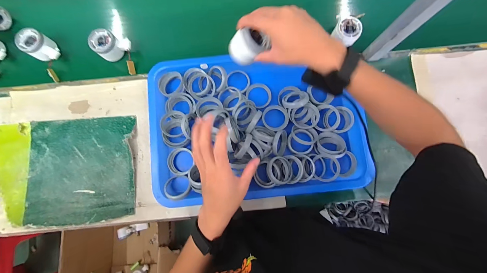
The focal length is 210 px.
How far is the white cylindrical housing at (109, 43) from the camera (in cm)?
52.4
